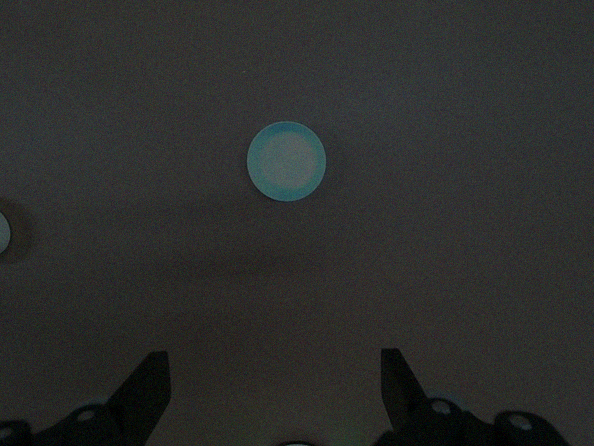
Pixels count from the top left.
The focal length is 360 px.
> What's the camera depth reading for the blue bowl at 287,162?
Maybe 583 mm.
